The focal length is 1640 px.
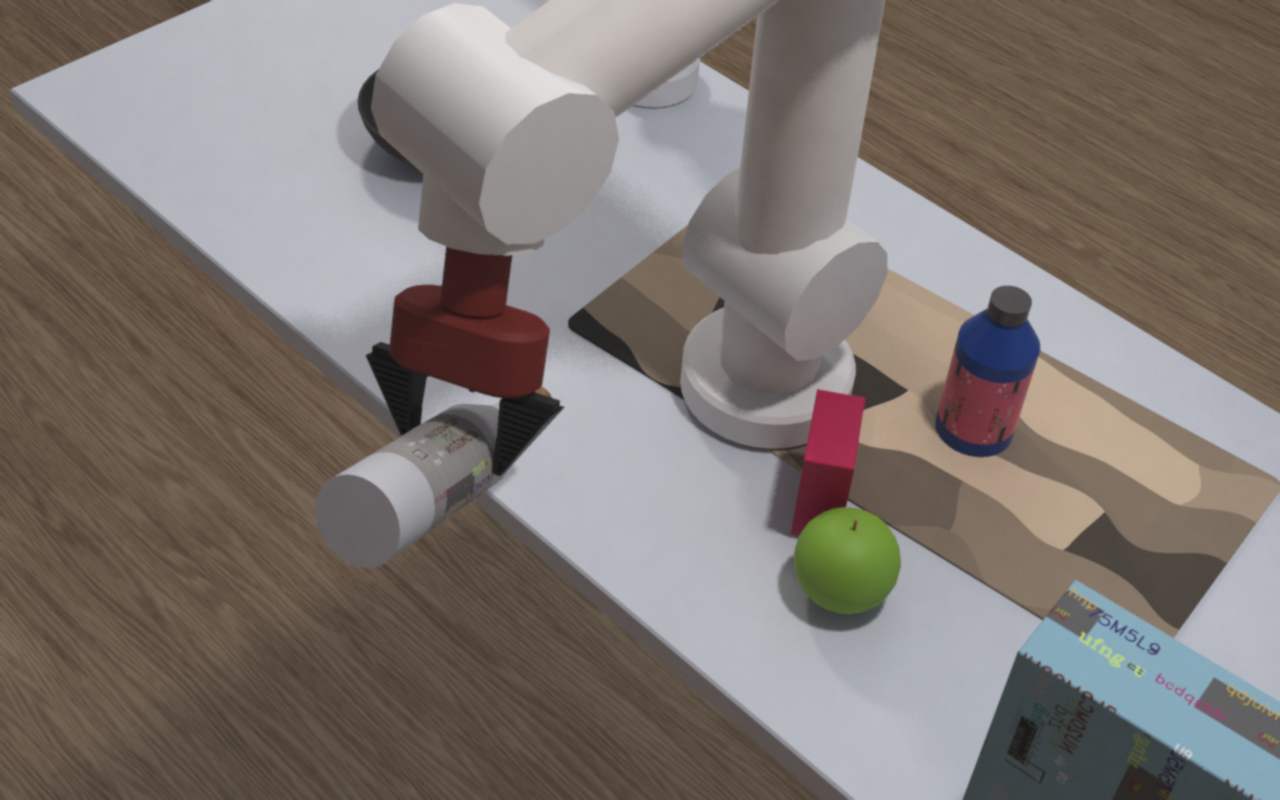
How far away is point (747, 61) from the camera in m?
3.02

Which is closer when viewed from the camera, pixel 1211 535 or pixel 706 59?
pixel 1211 535

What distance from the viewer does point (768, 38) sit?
41.04 inches

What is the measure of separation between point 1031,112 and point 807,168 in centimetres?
198.1

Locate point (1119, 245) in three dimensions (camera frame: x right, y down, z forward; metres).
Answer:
(0.792, -0.255, 2.707)

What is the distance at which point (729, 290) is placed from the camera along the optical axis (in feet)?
3.90

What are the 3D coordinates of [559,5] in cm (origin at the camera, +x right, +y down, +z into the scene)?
(-4.7, -23.1, 96.1)

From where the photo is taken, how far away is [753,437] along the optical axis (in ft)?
4.10

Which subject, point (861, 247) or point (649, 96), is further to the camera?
point (649, 96)

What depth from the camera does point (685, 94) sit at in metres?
1.56

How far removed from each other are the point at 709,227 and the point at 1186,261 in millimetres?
1727

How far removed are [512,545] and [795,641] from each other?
111.1 cm

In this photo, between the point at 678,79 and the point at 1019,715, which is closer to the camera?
the point at 1019,715

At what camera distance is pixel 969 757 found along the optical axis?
1084 millimetres

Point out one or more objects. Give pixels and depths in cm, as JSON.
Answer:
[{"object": "box", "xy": [828, 456], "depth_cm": 114.5}]

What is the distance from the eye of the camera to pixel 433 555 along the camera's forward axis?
219.9 centimetres

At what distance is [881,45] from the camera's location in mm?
3072

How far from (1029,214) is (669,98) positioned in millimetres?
1356
